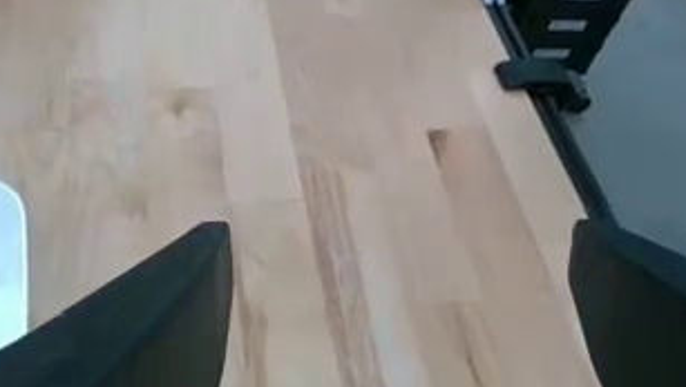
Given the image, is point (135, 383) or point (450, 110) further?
point (450, 110)

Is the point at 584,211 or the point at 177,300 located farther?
the point at 584,211

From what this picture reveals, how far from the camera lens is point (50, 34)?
49.4 cm

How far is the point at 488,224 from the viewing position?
46.2 cm

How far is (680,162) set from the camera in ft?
5.84

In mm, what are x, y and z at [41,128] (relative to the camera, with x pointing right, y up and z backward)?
(-188, 41, -445)

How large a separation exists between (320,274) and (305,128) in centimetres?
11.1

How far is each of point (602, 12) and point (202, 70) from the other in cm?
48.5

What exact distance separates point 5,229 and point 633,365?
0.982 ft

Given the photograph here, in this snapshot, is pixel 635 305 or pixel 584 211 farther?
pixel 584 211

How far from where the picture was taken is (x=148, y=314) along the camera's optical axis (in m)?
0.08

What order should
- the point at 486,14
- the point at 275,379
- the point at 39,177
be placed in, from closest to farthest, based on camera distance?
the point at 275,379, the point at 39,177, the point at 486,14

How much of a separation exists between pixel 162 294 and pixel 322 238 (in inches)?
13.89

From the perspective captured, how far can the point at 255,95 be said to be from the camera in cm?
49.5

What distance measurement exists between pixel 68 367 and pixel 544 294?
401mm

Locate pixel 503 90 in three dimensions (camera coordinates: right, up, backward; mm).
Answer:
(121, 78, -542)

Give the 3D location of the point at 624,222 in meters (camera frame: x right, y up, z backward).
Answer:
(0.625, -0.061, -1.632)

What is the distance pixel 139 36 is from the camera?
0.51 metres

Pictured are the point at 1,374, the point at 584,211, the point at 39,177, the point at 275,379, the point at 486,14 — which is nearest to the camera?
the point at 1,374

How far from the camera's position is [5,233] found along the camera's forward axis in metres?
0.33

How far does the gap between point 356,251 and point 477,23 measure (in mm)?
254

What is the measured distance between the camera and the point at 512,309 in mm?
427

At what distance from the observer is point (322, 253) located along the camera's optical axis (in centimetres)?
42.7
